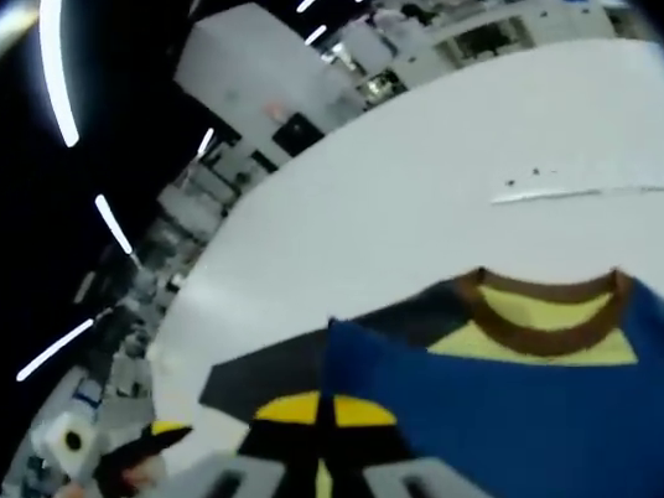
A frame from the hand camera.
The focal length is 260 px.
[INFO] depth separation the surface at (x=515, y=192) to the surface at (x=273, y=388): 6.2 cm
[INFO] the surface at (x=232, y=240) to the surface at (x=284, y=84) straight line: 192.3 cm
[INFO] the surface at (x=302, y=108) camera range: 225.6 cm
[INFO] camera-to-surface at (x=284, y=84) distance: 212.9 cm
